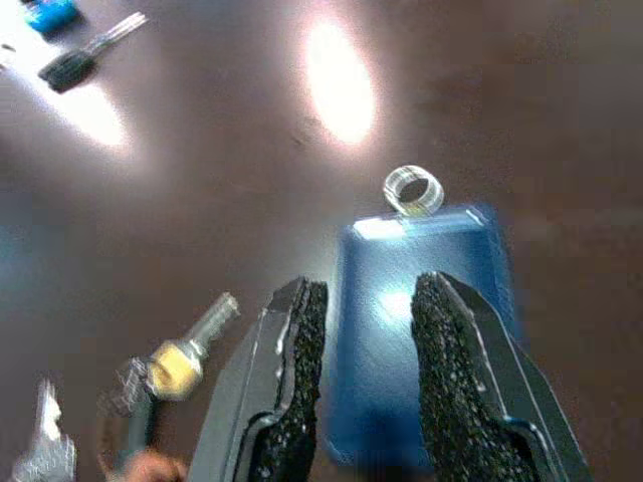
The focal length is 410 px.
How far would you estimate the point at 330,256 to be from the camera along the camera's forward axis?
0.625ft

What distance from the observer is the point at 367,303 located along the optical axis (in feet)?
0.544

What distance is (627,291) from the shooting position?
0.141 meters

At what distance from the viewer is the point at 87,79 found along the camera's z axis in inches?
16.78

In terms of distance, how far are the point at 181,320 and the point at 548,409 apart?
0.168 m

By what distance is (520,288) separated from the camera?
0.503 feet

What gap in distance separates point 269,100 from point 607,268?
8.93 inches

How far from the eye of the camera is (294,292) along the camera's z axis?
99mm

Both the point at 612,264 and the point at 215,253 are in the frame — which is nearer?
the point at 612,264

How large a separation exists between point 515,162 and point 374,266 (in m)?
0.082

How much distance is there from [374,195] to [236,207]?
0.080m

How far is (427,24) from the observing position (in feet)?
0.924

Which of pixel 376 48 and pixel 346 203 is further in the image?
pixel 376 48

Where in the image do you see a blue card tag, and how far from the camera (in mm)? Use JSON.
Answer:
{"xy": [374, 341], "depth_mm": 155}

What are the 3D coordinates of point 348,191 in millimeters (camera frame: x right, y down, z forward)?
(11, -25, 211)

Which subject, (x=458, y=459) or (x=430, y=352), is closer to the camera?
(x=458, y=459)

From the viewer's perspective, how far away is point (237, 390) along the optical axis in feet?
0.240

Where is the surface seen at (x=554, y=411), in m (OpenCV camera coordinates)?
(0.037, 0.028, 0.067)
